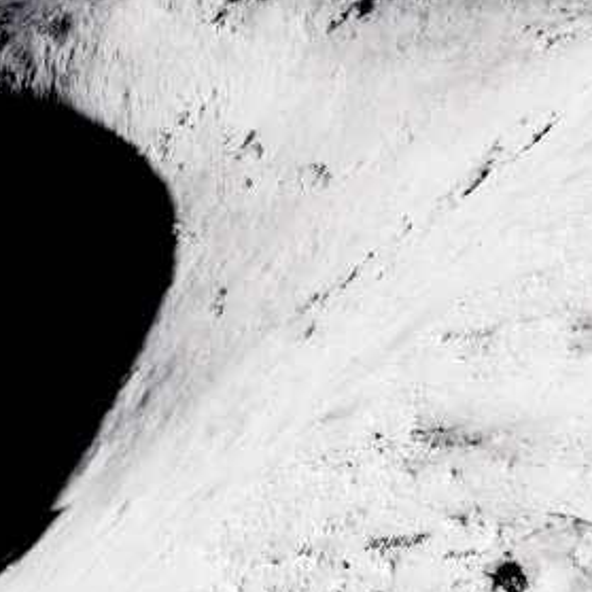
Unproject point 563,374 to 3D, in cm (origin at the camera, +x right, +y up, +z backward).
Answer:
(148, -41, -389)

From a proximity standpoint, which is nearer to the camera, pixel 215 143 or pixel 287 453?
pixel 287 453

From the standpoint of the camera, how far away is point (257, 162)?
4883 cm

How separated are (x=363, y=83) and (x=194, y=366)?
24420mm

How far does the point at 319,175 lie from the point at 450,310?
36.4 metres

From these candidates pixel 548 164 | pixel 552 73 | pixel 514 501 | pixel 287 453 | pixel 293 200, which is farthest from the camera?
pixel 293 200

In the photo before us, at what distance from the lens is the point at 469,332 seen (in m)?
5.33

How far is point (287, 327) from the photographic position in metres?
27.5

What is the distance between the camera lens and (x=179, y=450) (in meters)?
23.7

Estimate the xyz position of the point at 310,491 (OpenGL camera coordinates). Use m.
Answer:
(0.09, -1.24, -4.55)

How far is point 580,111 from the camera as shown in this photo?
51.2 ft

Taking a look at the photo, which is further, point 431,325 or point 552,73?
point 552,73

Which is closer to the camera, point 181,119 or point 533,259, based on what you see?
point 533,259

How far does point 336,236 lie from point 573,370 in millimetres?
29990

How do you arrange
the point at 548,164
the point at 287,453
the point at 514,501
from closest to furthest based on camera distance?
the point at 514,501, the point at 287,453, the point at 548,164

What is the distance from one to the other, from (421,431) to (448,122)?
31.6m

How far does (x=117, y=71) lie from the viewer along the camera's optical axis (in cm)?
6252

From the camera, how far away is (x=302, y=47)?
53.0 metres

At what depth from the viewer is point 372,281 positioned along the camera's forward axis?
74.9ft

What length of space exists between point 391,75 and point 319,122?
19.4ft

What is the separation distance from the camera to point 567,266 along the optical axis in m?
5.30

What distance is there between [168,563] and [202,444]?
56.8 ft

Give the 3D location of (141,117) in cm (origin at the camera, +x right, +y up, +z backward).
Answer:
(-1408, 1632, -5967)
